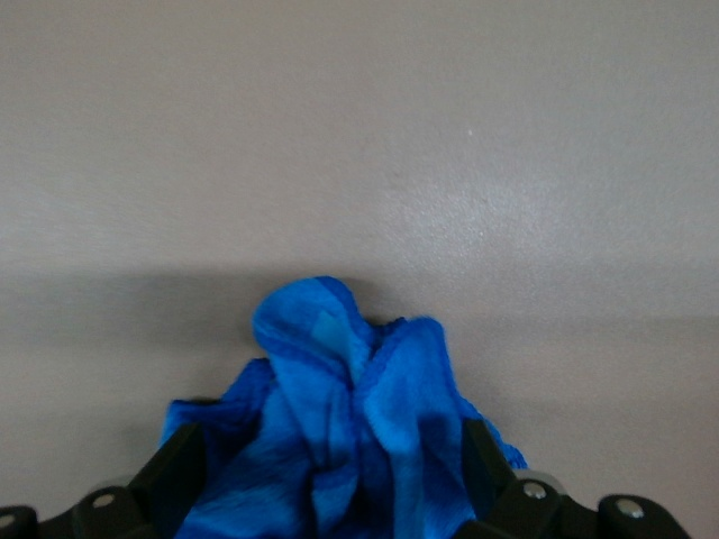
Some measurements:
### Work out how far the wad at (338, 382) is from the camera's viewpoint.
Approximately 14 cm

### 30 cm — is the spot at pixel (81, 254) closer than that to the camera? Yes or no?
Yes

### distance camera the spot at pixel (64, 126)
Approximately 15 cm

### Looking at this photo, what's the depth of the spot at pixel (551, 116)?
Approximately 16 cm

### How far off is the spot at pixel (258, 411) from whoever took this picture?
Approximately 15 cm

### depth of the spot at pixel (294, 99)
Approximately 16 cm

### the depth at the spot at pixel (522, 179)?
Approximately 16 cm

